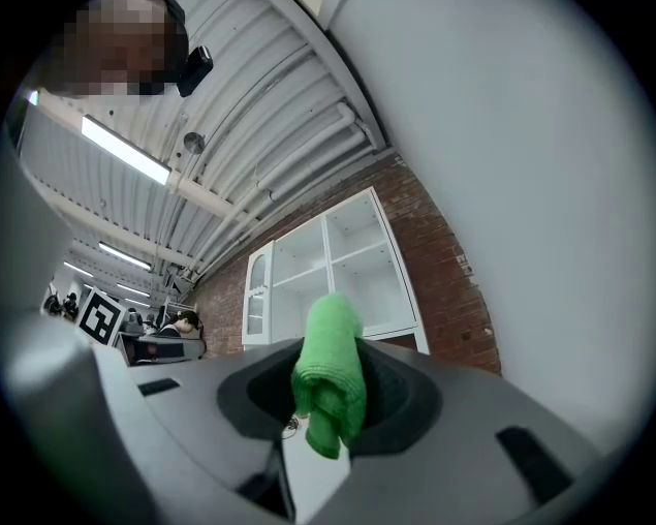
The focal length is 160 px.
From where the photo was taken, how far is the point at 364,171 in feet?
4.139

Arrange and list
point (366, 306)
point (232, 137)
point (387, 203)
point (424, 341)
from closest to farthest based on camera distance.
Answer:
point (424, 341) → point (366, 306) → point (387, 203) → point (232, 137)

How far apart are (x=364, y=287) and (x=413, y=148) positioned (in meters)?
0.891

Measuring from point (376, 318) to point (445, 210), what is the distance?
0.689 meters

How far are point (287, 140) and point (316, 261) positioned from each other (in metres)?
1.252

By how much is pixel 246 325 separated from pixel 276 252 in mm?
518

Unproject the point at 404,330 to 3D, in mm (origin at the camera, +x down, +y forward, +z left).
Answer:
(215, 443, -241)

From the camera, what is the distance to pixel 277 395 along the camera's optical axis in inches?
2.55

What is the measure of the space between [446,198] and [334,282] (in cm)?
70.0

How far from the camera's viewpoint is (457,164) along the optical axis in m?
0.428

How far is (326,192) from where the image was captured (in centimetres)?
144.7

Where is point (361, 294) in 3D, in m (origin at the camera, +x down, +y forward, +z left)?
(0.172, 0.832, -0.180)

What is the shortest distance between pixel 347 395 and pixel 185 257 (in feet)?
12.443

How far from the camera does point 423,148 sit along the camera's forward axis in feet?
2.076

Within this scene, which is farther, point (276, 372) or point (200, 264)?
point (200, 264)

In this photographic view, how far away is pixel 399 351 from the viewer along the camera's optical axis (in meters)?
0.075

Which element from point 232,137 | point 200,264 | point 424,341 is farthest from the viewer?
point 200,264

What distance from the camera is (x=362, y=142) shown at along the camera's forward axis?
40.29 inches

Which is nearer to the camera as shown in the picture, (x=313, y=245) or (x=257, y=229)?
(x=313, y=245)

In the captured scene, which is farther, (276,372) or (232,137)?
(232,137)

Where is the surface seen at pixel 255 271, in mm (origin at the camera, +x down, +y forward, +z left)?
(63, 1061, 517)

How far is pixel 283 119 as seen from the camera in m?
1.113

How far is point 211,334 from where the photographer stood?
6.732 feet
